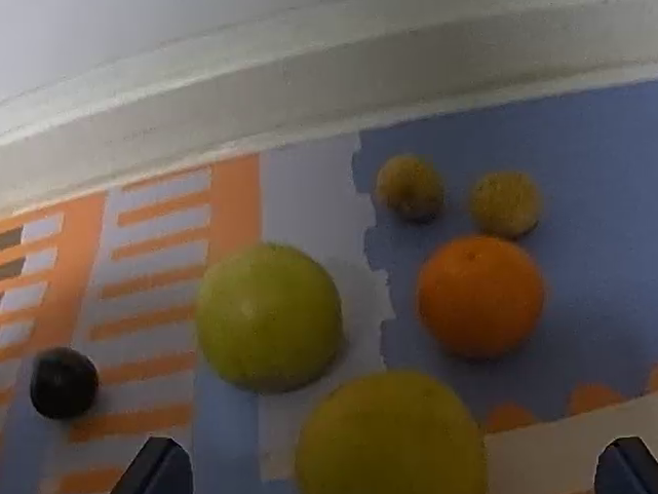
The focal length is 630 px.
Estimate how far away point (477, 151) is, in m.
0.285
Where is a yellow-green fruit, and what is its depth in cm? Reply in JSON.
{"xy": [392, 454], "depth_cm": 13.7}
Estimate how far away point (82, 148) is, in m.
0.318
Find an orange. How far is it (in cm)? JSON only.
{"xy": [477, 282], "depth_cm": 18.8}
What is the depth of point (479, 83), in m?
0.329
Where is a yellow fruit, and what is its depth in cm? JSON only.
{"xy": [410, 186], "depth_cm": 24.7}
